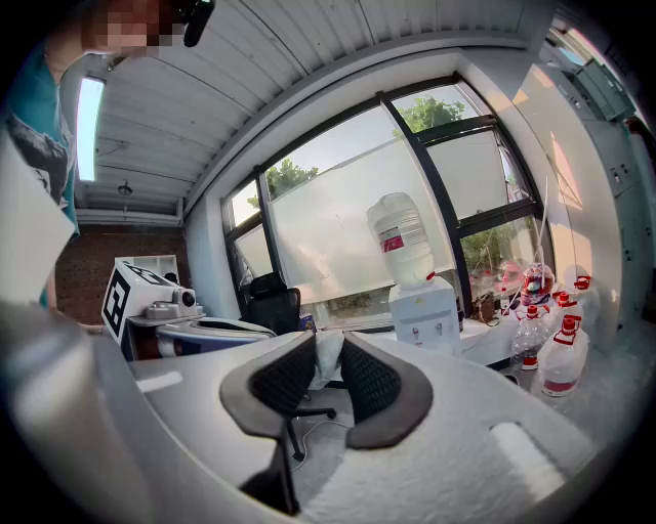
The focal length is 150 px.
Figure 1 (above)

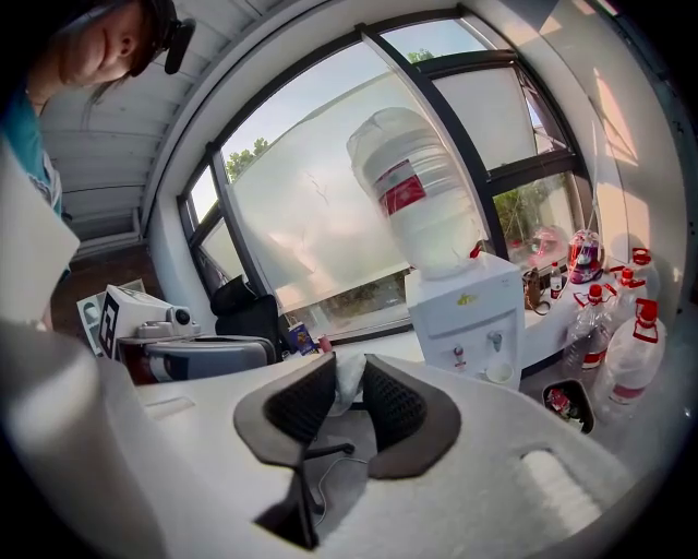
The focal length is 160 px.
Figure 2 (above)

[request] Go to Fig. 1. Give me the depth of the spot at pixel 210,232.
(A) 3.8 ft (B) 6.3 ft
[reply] B
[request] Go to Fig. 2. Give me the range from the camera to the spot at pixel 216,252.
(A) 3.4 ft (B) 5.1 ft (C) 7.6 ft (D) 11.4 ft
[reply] B
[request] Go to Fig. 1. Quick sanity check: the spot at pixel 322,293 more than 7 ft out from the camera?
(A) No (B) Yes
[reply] A
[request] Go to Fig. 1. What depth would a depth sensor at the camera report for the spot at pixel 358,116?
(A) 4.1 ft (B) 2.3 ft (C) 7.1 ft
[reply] A
